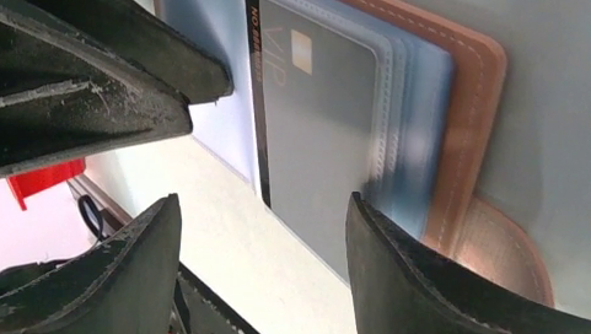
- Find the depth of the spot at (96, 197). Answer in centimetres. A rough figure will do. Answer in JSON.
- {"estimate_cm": 60}
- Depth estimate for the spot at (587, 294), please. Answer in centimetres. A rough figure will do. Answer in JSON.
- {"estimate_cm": 12}
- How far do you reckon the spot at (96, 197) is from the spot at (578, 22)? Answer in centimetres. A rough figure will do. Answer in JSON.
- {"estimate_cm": 58}
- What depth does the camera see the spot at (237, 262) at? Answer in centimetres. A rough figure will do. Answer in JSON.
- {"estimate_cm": 30}
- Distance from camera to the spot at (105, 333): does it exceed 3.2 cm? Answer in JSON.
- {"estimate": true}
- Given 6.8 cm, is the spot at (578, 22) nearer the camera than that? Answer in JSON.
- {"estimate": false}
